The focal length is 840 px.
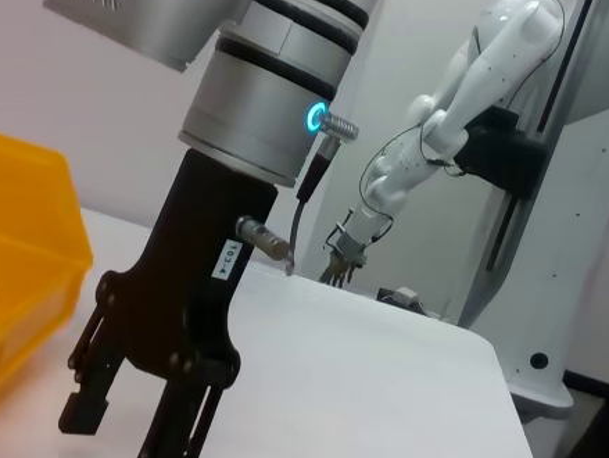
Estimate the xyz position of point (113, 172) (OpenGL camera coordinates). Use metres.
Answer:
(-0.190, 0.056, -0.843)

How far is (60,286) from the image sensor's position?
497 mm

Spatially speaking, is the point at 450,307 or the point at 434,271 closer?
the point at 450,307

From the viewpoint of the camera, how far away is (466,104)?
6.149 ft

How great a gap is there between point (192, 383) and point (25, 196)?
0.705 feet

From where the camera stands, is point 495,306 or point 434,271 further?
point 434,271

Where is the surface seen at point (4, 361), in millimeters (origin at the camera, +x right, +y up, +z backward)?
(-151, -67, -434)

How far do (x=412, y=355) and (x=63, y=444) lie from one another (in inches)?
13.54

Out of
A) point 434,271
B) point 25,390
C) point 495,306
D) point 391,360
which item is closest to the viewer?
point 25,390

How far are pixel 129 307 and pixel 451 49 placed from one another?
8.112 feet

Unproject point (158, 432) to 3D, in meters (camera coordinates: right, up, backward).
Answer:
(-0.064, -0.090, -0.380)

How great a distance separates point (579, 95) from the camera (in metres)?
1.948

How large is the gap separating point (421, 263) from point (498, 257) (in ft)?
2.528

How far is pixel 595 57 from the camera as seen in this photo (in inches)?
75.56

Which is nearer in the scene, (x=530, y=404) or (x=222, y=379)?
(x=222, y=379)

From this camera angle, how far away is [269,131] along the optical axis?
0.356 meters

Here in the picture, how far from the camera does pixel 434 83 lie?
9.022 ft

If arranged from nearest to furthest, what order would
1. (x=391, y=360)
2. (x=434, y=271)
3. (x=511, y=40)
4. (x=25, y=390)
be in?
(x=25, y=390)
(x=391, y=360)
(x=511, y=40)
(x=434, y=271)

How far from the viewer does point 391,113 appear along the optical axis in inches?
109.79

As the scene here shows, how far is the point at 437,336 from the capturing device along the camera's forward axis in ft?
2.569

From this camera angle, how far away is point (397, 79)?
2756mm

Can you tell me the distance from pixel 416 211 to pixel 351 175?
252mm

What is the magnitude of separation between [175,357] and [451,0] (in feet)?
8.173
